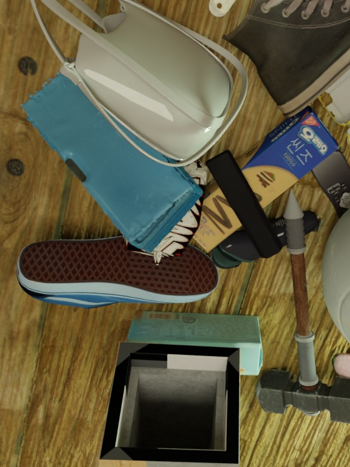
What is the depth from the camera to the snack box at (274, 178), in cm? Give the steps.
Edge pixels: (193, 238), (326, 129)
True span parallel to the image plane ≈ 20.8 cm
Span in the image = sqrt((326 - 193)^2 + (238 - 129)^2) = 172 px
Focal length ≈ 590 px
Distance from the camera = focal length * true span / span in the image = 590 * 20.8 / 172 = 71.3 cm
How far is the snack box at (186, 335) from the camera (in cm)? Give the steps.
Edge pixels: (127, 338), (262, 346)
True span parallel to the image plane ≈ 17.8 cm
Span in the image = sqrt((262 - 127)^2 + (346 - 338)^2) = 135 px
Distance from the camera = focal length * true span / span in the image = 590 * 17.8 / 135 = 77.8 cm
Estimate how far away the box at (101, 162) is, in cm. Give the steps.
Edge pixels: (43, 85), (175, 226)
True span parallel to the image plane ≈ 20.4 cm
Span in the image = sqrt((175 - 43)^2 + (226 - 85)^2) = 193 px
Distance from the camera = focal length * true span / span in the image = 590 * 20.4 / 193 = 62.4 cm
